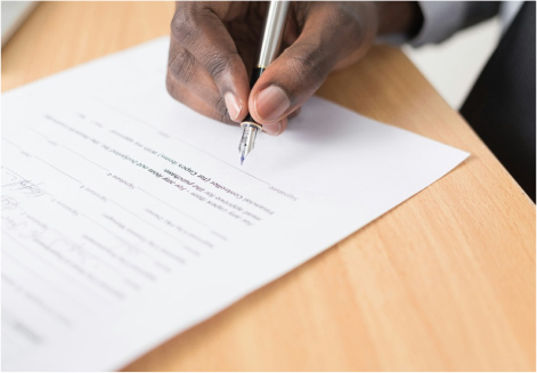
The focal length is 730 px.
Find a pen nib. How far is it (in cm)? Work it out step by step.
Pixel: (246, 140)
Opposite edges: (241, 164), (251, 124)
Apparent size = √((251 − 241)² + (164 − 124)²) = 41 px
Real size ≈ 2.1 cm
Depth = focal length × real size / apparent size = 730 × 2.1 / 41 = 37.4 cm
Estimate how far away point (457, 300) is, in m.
0.315
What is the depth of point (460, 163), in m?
0.376
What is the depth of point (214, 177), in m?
0.361
